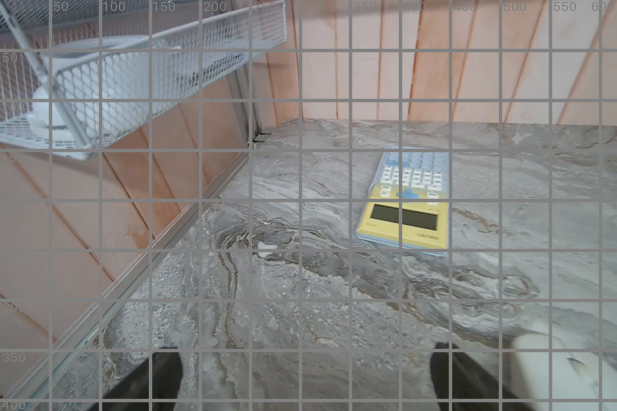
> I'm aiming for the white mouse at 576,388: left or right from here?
right
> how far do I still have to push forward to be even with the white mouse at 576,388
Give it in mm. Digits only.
19
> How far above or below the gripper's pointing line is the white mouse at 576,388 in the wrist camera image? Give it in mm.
53 down
